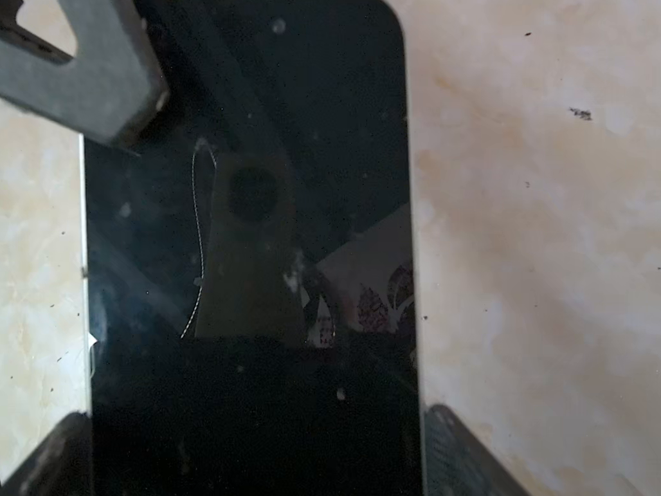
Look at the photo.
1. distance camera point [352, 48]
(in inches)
3.5 inches
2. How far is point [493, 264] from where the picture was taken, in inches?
10.6 inches
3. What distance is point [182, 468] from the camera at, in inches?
3.5 inches
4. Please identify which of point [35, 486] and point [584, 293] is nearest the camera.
point [35, 486]
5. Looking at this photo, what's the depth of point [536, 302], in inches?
10.3 inches
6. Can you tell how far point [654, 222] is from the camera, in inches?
10.8 inches
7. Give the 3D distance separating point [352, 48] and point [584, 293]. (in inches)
8.9 inches
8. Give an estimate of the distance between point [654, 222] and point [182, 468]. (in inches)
11.1 inches
